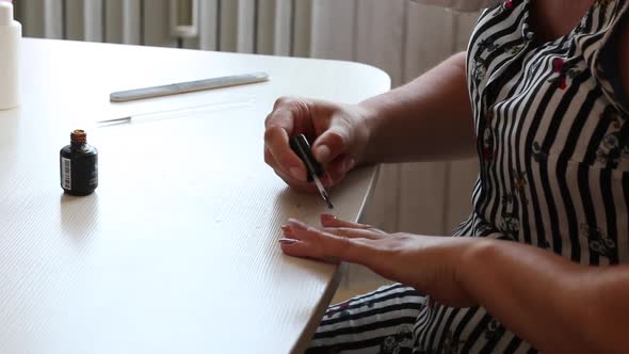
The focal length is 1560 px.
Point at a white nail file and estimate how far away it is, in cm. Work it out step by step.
Position in the image: (188, 87)
Edge pixels: (109, 98), (267, 75)
Apparent size = √((267 − 109)² + (98 − 75)²) = 160 px
Physical size ≈ 17.2 cm
Depth = focal length × physical size / apparent size = 1560 × 17.2 / 160 = 167.7 cm
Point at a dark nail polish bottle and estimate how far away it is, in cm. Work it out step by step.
Position in the image: (79, 165)
Edge pixels: (78, 130), (79, 194)
Apparent size = √((79 − 78)² + (194 − 130)²) = 64 px
Physical size ≈ 5.6 cm
Depth = focal length × physical size / apparent size = 1560 × 5.6 / 64 = 136.5 cm
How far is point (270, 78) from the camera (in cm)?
176.0
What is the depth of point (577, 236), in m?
1.354
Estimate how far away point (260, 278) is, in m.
1.234
